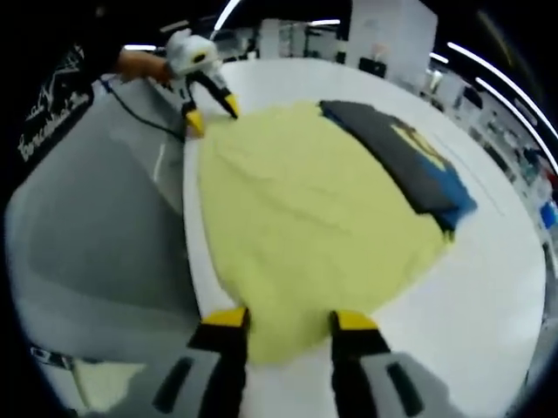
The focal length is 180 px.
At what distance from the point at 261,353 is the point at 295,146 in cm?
22.7

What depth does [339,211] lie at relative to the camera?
16.5 cm

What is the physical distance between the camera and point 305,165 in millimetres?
201

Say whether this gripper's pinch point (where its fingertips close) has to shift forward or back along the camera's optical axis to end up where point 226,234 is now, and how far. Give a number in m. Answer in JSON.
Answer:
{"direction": "forward", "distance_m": 0.027}

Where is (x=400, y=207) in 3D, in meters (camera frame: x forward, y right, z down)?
(0.166, 0.120, -0.018)

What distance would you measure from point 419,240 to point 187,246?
22.1cm

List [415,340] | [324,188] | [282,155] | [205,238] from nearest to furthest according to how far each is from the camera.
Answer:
1. [415,340]
2. [205,238]
3. [324,188]
4. [282,155]

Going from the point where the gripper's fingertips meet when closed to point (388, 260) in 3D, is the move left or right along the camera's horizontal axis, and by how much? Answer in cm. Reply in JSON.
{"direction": "right", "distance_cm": 7.5}

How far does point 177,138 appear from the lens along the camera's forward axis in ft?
0.83

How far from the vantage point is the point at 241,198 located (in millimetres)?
176

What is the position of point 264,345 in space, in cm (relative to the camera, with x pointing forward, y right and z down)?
(10.7, -1.5, 8.4)

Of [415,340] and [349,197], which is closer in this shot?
[415,340]

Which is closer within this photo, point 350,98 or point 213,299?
point 213,299

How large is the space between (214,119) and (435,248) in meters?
0.39

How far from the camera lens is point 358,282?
128 mm

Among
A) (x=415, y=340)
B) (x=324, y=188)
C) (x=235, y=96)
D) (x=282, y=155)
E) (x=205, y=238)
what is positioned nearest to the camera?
(x=415, y=340)

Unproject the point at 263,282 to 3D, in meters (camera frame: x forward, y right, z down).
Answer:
(0.132, -0.017, 0.043)

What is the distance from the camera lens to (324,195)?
17.6 cm

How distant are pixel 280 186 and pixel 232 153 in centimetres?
9.2

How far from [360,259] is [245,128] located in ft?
0.82

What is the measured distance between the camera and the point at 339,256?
141mm

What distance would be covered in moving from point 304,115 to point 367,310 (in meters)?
0.31

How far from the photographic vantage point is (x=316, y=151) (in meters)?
0.21

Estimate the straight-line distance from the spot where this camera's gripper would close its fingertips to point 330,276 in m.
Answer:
0.03

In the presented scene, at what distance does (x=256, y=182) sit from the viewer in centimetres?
18.8

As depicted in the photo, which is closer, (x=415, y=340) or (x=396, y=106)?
(x=415, y=340)

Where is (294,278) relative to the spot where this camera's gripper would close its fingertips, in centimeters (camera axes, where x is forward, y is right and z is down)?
(0.5, -0.5, -1.5)
